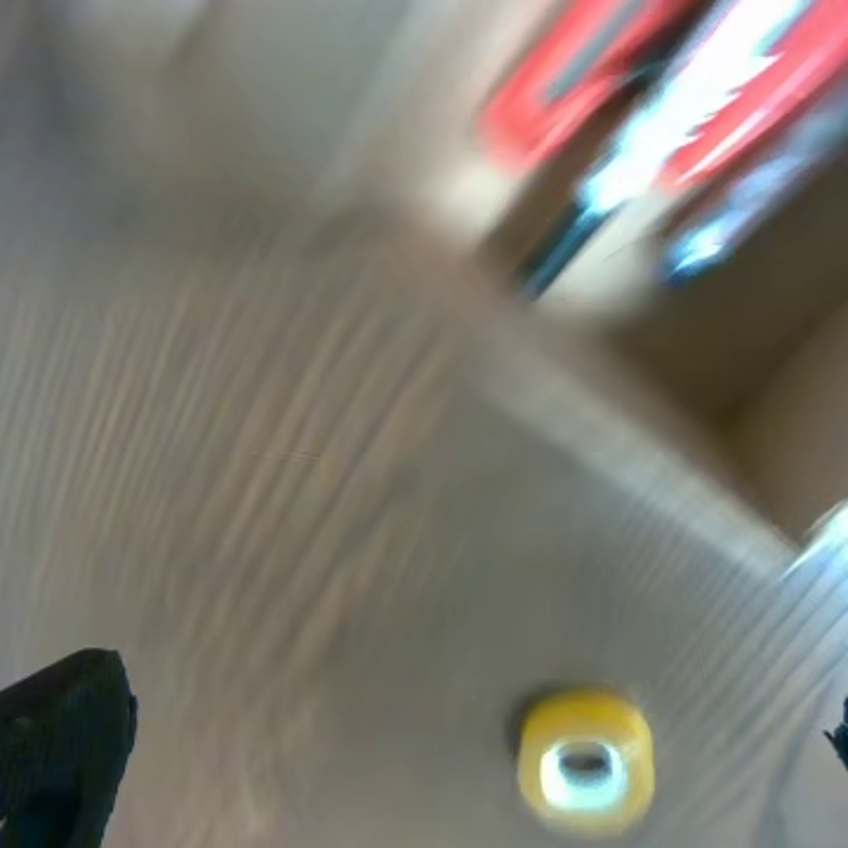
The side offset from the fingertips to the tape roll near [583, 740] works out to 44 mm right.
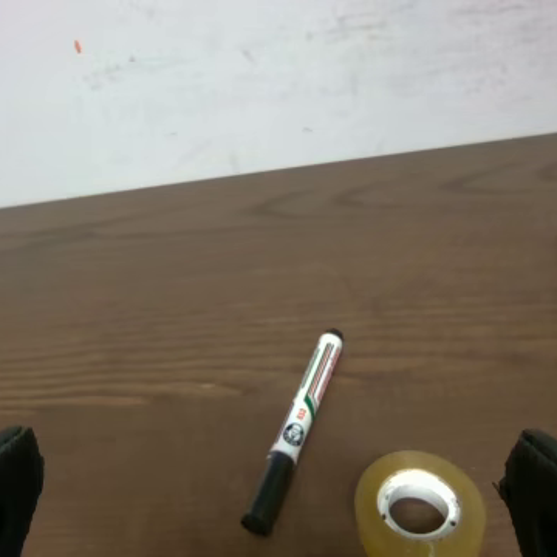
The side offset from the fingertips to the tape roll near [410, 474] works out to 67 mm right.
